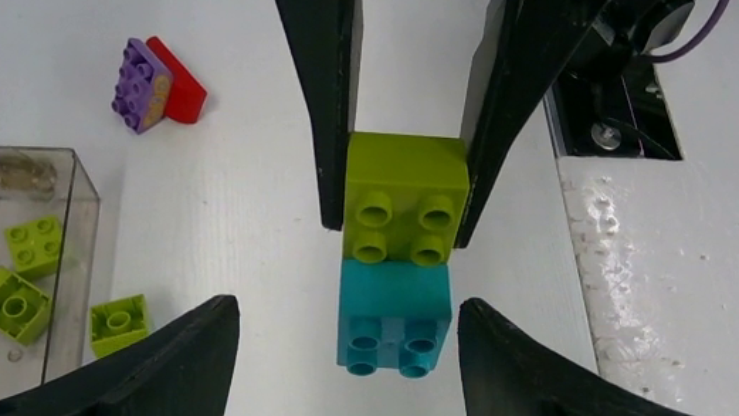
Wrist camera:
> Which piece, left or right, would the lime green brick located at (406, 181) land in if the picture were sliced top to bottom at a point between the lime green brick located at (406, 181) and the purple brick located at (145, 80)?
Right.
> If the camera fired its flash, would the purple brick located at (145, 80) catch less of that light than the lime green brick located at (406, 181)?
Yes.
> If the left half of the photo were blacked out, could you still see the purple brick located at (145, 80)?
No.
